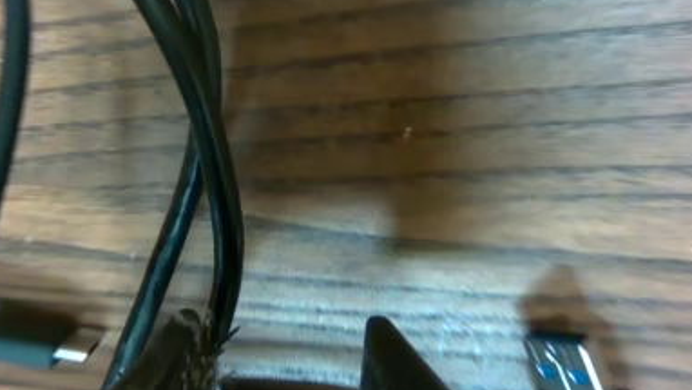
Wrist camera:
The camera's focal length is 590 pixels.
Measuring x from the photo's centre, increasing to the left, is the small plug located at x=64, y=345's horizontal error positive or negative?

positive

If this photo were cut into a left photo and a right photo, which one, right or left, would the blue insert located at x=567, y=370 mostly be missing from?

left

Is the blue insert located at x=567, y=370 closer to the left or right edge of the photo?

right

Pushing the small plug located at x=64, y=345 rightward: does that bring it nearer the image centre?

yes

